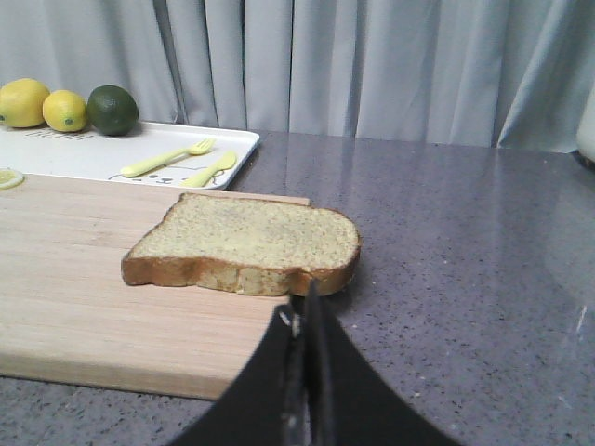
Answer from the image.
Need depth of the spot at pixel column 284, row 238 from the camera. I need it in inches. About 12.2in
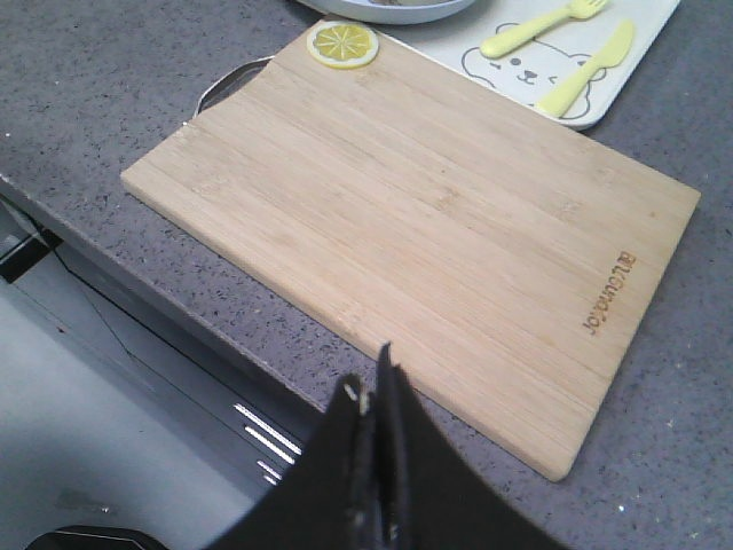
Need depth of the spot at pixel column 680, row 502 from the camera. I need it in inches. About 12.0in
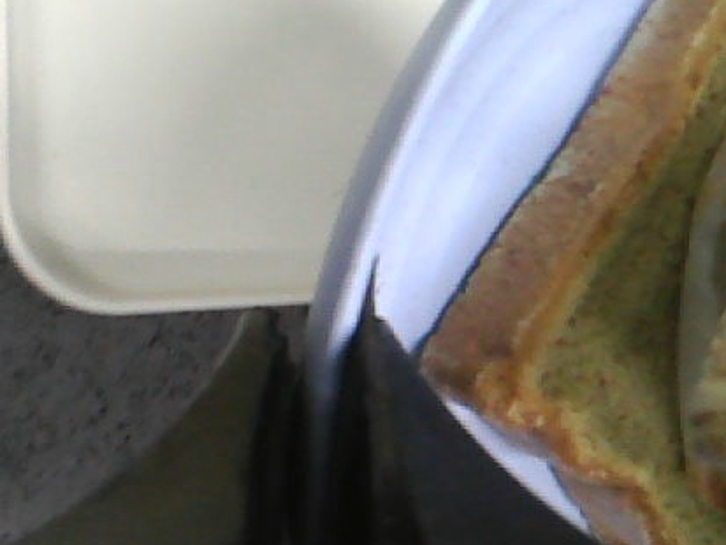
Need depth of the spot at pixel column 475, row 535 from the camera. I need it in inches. About 2.9in
